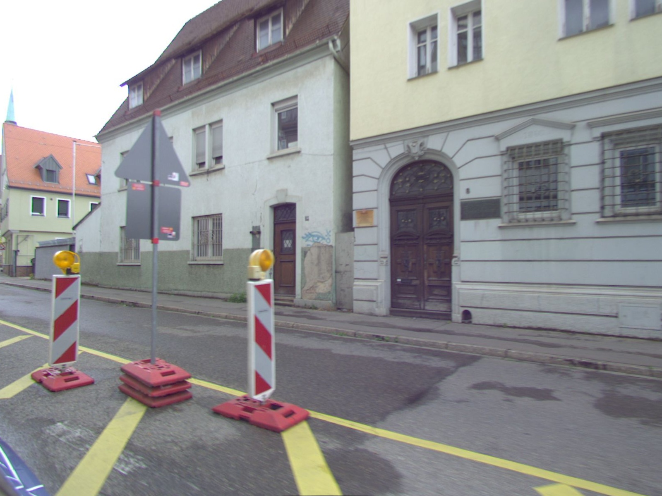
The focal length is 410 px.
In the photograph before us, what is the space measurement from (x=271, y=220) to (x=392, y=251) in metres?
4.08

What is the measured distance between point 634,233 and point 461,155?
3539mm

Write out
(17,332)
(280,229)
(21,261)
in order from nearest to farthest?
(17,332), (280,229), (21,261)

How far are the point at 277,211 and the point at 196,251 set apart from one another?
414 cm

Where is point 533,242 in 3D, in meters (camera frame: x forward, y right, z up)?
(8.30, 4.07, 0.11)

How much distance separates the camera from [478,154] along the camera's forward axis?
8986mm

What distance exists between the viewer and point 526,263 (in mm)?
8338

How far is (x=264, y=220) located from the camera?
12673mm

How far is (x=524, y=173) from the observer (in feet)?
27.8

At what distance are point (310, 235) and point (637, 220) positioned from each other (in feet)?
24.2

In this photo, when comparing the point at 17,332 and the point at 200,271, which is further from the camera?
the point at 200,271

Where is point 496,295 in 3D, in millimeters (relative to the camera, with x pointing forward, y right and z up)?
(8567, 3430, -954)

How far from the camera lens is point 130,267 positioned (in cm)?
1767

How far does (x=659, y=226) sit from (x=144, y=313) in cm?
1149

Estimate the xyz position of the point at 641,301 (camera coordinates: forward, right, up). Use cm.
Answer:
(717, 537, -89)

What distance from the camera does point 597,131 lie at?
7668 millimetres

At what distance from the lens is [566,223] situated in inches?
312

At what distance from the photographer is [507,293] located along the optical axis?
8462mm

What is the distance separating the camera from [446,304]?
962 centimetres

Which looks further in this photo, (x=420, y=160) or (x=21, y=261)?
(x=21, y=261)

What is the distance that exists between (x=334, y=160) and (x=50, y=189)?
32.7m

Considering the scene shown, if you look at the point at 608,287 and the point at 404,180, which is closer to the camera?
the point at 608,287

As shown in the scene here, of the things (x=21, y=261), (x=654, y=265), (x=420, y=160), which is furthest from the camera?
(x=21, y=261)
